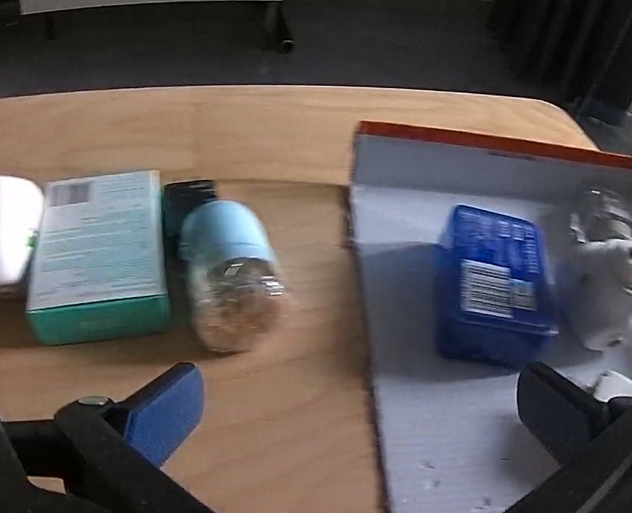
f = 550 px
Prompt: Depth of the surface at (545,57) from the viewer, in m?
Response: Roughly 1.263 metres.

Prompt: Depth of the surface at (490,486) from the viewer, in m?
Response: Roughly 0.225 metres.

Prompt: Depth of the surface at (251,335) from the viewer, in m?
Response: Roughly 0.259 metres.

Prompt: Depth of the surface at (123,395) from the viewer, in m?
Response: Roughly 0.241 metres.

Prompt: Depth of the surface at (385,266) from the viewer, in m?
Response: Roughly 0.314 metres.

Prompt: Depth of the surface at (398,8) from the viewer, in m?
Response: Roughly 1.558 metres.

